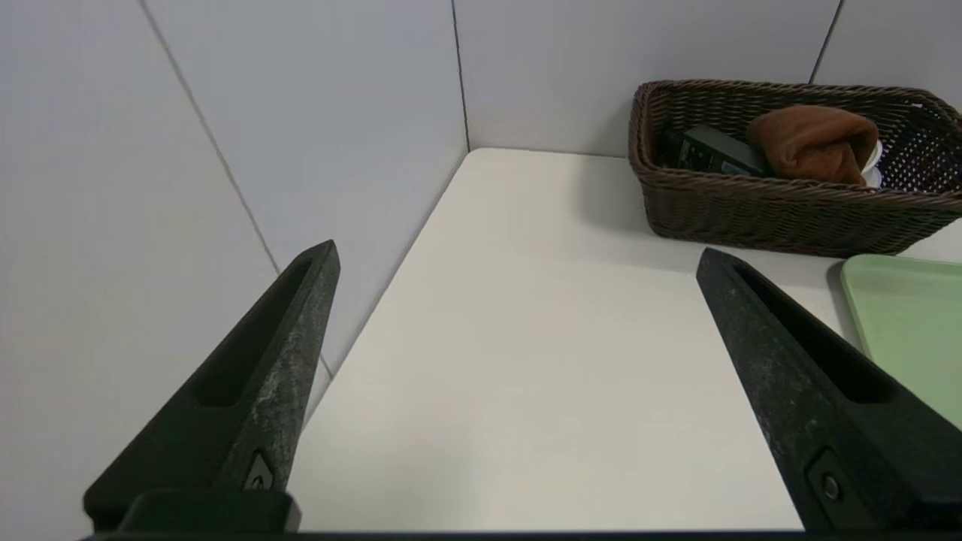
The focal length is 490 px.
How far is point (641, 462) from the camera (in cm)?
34.9
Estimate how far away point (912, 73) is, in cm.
48.6
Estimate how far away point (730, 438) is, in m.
0.355
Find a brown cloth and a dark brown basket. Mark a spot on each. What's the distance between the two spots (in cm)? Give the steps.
Brown cloth: at (816, 140), depth ≈ 41.0 cm
Dark brown basket: at (803, 216), depth ≈ 43.3 cm
Offset across the image ≈ 6.3 cm
Depth offset = 43.3 - 41.0 = 2.3 cm
Total distance = sqrt(offset across the image^2 + depth offset^2) = sqrt(6.3^2 + 2.3^2) = 6.7 cm
